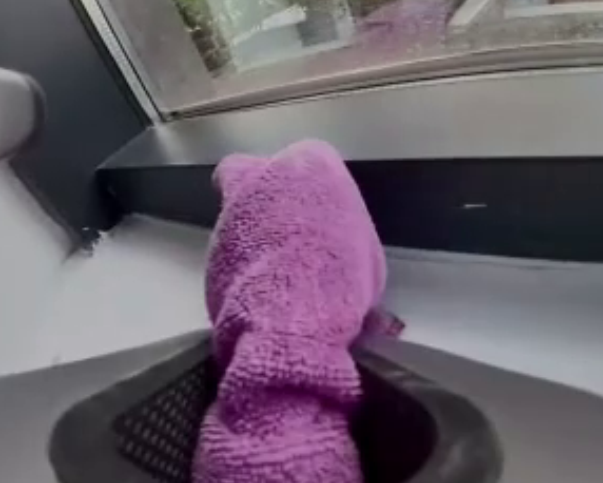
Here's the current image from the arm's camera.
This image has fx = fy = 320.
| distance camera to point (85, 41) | 0.19 m |
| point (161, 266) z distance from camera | 0.20 m |
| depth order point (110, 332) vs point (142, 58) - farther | Point (142, 58) |
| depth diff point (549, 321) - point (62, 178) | -0.11 m |
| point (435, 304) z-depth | 0.12 m |
